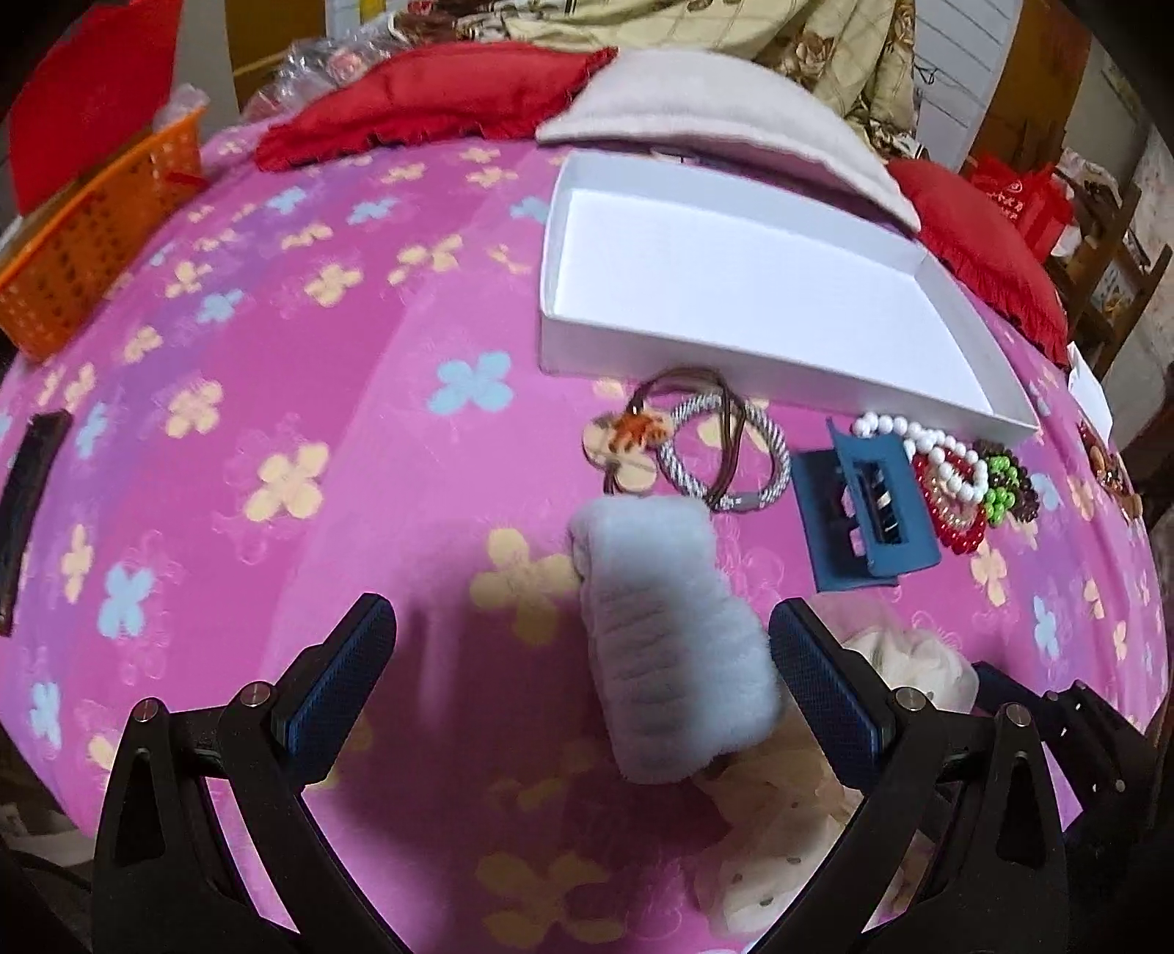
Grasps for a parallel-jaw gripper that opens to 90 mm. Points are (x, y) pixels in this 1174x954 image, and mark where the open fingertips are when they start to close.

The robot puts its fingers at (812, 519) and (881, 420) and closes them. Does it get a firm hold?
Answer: No

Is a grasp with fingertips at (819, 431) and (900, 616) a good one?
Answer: Yes

